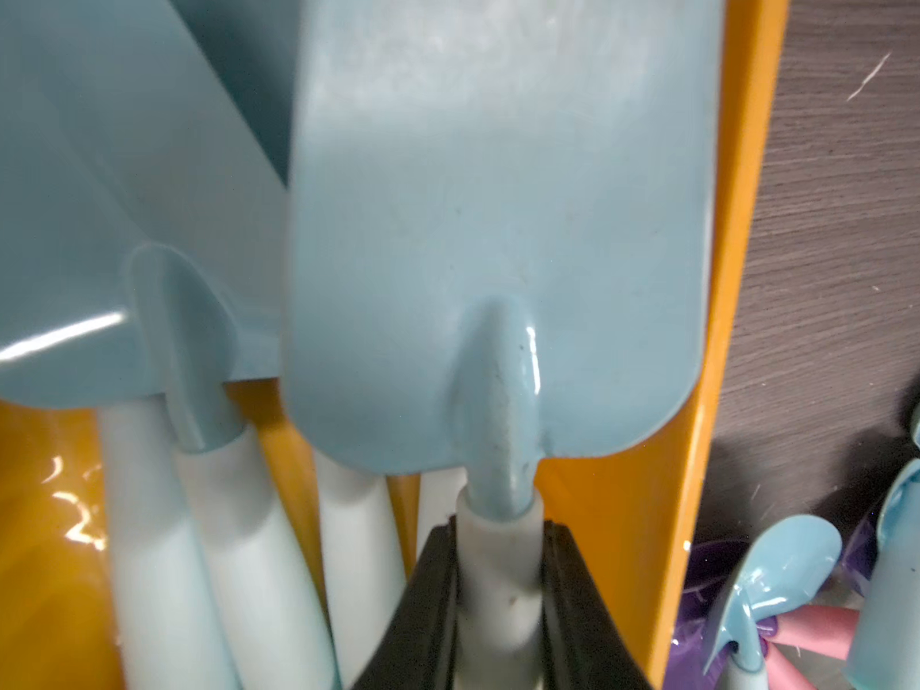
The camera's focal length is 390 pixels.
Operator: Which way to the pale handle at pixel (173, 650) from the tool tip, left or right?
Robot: Left
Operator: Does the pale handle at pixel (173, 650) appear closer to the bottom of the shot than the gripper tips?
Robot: Yes
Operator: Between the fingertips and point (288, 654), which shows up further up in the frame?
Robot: The fingertips
